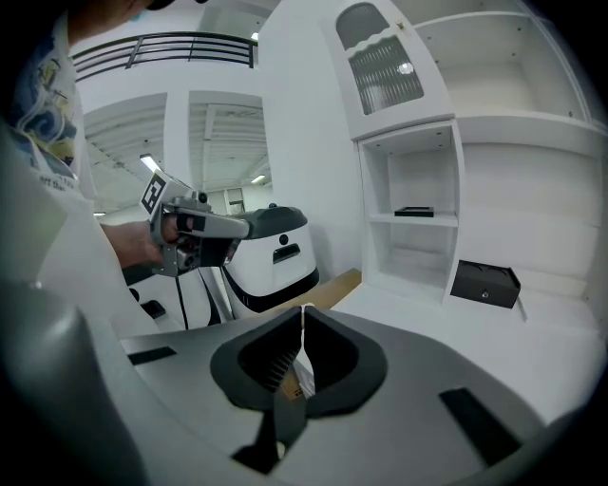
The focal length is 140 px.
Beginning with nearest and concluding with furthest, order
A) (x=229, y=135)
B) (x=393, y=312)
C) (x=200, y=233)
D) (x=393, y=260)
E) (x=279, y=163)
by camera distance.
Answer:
(x=200, y=233) < (x=393, y=312) < (x=393, y=260) < (x=279, y=163) < (x=229, y=135)

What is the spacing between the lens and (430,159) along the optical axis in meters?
0.387

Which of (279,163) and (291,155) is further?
(279,163)

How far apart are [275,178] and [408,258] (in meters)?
1.288

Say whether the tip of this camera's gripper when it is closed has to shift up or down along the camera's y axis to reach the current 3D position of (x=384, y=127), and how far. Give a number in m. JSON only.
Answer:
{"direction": "up", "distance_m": 0.348}

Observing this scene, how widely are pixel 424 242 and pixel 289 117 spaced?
1257 mm

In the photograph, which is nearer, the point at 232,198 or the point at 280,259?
the point at 280,259

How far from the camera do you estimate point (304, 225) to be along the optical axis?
31.14 inches

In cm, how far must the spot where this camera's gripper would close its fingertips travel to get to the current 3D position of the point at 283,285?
62.9

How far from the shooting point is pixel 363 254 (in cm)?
48.0

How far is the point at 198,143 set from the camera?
1959mm

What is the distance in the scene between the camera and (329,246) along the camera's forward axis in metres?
0.980

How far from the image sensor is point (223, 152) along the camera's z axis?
8.554 feet

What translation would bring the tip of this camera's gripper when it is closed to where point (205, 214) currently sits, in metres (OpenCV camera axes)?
(-0.117, -0.085, 0.050)

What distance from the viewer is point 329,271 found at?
104.3 centimetres

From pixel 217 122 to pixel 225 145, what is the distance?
77.8cm

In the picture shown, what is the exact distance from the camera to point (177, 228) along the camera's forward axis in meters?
0.154

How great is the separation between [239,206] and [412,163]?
4137mm

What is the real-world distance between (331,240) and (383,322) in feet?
2.199

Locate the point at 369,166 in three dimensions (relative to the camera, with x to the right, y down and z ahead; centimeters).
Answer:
(19.9, -23.0, 40.1)

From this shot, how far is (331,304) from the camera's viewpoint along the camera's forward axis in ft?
1.757

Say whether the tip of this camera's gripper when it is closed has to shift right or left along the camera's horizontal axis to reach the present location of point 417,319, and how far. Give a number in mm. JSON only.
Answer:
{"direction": "right", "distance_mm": 302}

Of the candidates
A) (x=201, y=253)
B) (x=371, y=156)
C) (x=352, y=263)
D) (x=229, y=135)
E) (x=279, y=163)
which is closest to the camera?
(x=201, y=253)

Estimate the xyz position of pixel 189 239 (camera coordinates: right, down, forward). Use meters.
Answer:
(-0.170, 0.000, 0.177)

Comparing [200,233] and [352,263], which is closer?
[200,233]

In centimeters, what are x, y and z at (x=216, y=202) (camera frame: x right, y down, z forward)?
(-260.3, -108.5, 373.6)

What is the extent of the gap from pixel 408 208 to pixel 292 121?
106.6cm
